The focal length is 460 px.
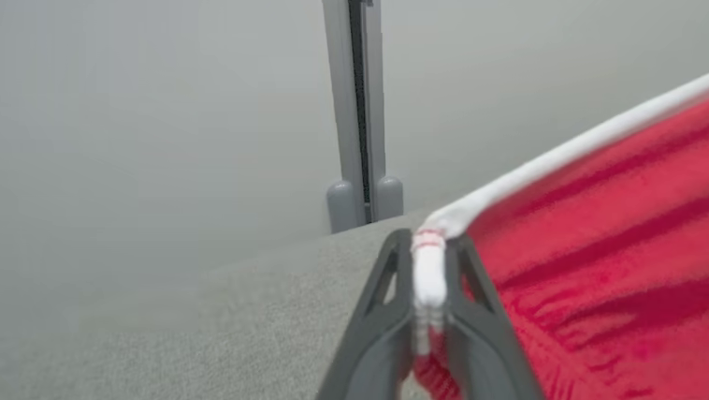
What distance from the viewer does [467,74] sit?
61.9cm

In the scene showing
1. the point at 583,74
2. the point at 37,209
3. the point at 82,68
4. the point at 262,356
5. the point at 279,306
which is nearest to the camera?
the point at 262,356

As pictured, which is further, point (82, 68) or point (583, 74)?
point (583, 74)

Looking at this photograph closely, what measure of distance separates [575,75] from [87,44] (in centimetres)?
62.5

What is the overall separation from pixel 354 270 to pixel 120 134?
36.7 centimetres

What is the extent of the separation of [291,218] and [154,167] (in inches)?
7.16

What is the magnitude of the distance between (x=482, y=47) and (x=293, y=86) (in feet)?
0.831

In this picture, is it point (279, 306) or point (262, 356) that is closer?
point (262, 356)

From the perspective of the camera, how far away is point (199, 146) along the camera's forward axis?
1.914 ft

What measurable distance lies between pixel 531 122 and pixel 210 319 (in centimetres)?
57.5

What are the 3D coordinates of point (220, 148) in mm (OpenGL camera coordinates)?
(-158, 61, -592)

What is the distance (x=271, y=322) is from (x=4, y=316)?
0.509 metres

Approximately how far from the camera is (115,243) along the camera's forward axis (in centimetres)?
61.3

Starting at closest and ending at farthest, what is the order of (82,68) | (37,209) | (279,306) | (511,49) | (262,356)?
1. (262,356)
2. (279,306)
3. (82,68)
4. (37,209)
5. (511,49)

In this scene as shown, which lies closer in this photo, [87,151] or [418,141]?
[87,151]

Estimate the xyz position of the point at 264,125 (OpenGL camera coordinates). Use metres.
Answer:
(-0.107, 0.090, -0.595)

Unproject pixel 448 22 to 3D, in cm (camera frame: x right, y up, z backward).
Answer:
(11.9, 22.5, -57.4)

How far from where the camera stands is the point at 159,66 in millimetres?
527

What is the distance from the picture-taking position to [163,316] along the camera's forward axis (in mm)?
298

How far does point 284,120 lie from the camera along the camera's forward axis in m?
0.598

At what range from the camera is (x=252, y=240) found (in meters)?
0.669

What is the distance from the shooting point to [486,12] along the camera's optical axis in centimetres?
58.1

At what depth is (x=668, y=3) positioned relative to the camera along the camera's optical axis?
2.113ft
